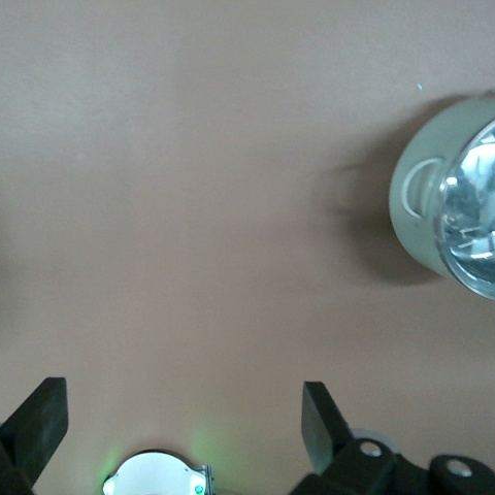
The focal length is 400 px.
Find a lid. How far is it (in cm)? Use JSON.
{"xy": [486, 226], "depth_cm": 50.9}
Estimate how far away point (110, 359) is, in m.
0.657
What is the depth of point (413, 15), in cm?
50.9
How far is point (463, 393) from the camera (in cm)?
69.2
